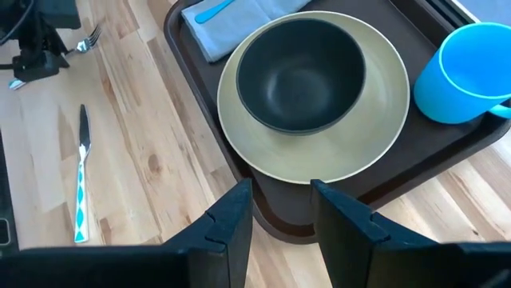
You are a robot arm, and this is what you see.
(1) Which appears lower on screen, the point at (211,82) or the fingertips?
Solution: the fingertips
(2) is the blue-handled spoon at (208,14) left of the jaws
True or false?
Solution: true
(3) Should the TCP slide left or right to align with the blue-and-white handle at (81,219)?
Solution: left
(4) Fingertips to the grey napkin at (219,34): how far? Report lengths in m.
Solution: 0.385 m
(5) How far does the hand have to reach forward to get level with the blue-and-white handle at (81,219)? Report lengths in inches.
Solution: 9.2 in
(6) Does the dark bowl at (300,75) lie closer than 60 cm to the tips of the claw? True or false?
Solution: true
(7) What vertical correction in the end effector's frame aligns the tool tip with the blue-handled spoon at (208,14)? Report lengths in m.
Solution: 0.109 m up
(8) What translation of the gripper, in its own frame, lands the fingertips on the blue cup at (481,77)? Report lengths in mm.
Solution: 251 mm right, 24 mm up and 220 mm forward
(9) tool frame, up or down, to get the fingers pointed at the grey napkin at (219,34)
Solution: up
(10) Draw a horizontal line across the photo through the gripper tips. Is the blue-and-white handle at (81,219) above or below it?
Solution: below
